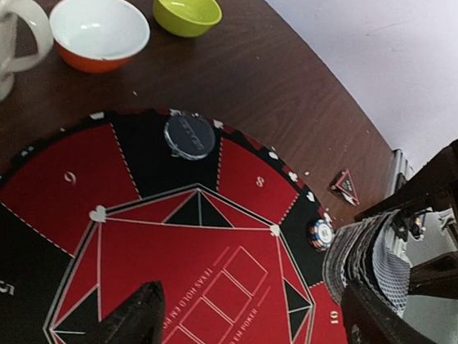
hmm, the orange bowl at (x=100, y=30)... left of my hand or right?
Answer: Left
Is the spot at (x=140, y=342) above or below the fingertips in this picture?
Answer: Below
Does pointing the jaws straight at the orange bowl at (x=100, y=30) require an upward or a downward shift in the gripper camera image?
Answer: Up
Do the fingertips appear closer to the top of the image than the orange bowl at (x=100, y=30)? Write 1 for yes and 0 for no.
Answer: 0
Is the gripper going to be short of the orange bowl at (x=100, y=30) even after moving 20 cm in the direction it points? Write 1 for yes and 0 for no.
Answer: 1
